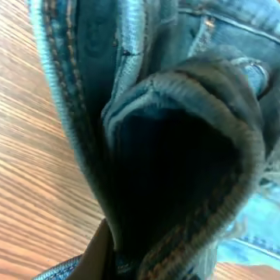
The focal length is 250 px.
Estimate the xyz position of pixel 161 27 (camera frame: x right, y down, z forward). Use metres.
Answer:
(0.014, -0.076, 0.171)

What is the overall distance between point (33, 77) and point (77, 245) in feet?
0.532

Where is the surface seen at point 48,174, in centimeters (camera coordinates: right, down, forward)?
(-7.3, 2.7, 19.9)

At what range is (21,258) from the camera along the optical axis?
0.752 ft

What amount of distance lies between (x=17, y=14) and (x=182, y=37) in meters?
0.109

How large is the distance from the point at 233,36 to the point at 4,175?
0.206 meters

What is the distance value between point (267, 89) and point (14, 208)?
0.241m

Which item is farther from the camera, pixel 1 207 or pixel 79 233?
pixel 79 233

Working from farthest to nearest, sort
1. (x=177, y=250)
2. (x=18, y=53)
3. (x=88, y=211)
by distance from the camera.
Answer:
1. (x=88, y=211)
2. (x=18, y=53)
3. (x=177, y=250)

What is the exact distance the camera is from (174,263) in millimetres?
61

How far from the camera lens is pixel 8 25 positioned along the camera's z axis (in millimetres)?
148

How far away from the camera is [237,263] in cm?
32.3

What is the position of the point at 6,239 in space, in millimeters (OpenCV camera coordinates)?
(-116, 86, 215)

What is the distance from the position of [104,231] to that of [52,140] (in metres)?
0.124

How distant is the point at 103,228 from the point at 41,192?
0.141 m

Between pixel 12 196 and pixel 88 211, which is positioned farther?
pixel 88 211

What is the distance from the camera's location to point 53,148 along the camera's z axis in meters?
0.191

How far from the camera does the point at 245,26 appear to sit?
7.64 inches

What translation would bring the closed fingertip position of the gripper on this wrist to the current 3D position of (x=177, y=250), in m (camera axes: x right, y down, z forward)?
(0.012, -0.006, -0.032)

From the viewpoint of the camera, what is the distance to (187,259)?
0.062 m

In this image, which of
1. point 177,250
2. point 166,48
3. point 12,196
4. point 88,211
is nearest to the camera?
point 177,250

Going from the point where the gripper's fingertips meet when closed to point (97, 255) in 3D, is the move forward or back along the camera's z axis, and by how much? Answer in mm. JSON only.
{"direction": "back", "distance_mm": 30}

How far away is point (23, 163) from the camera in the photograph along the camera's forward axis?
18.9cm

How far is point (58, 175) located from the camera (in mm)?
201

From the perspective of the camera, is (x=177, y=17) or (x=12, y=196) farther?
(x=12, y=196)

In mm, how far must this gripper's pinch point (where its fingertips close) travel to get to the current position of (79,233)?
160

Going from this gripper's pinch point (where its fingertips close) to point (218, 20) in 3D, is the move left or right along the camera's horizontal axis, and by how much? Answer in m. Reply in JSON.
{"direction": "right", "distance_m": 0.060}
